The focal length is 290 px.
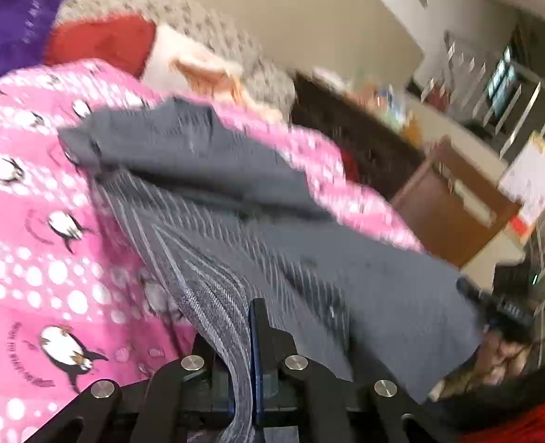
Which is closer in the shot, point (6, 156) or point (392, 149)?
point (6, 156)

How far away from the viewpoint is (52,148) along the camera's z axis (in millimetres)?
292

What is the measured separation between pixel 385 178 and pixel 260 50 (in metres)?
0.816

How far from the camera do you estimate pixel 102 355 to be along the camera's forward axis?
0.566 feet

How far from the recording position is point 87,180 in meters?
0.302

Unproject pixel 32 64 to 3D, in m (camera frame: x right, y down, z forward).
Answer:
(-0.607, -0.431, 0.475)

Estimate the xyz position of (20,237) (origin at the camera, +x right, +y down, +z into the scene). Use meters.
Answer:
(-0.225, 0.010, 0.187)

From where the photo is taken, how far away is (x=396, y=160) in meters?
1.140

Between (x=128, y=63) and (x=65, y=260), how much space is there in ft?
3.006

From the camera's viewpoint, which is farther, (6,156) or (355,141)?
(355,141)

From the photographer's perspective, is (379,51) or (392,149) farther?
(379,51)

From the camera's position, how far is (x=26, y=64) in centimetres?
44.9

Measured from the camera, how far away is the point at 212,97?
3.169 ft

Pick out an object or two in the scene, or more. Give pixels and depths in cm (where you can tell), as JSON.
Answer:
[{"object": "large grey garment", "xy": [226, 176]}, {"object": "red pillow", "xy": [104, 42], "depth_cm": 72.8}, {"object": "white pillow", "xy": [188, 58], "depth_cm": 87.8}, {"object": "brown cabinet", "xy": [456, 204], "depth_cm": 86.0}, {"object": "purple bag", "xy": [1, 11]}]

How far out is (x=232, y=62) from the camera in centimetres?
110.7

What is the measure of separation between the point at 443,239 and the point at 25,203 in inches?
41.60

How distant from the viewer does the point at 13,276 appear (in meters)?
0.158

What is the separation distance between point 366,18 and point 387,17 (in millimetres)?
236
